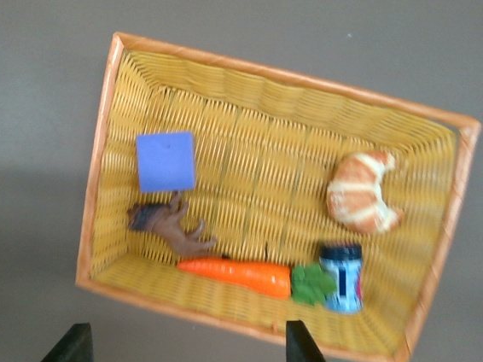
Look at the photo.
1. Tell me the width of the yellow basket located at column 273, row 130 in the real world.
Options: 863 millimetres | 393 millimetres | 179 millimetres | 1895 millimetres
393 millimetres
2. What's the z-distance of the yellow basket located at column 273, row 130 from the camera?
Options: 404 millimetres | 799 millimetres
404 millimetres
